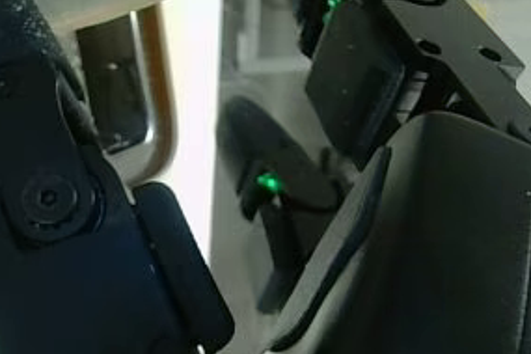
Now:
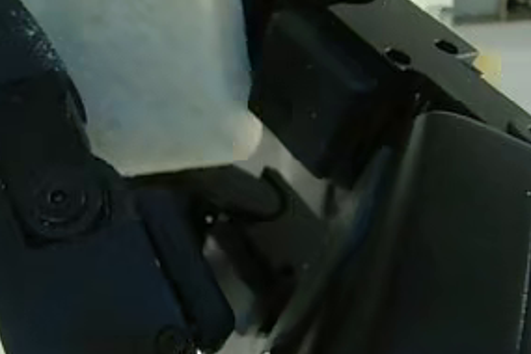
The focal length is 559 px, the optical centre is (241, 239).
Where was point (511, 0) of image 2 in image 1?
out of view
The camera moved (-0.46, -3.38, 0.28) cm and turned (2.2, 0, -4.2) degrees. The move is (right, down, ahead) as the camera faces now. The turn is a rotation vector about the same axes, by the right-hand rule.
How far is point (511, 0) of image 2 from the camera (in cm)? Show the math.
In image 1: out of view, so can't triangulate
Depth ≈ 478.5 cm
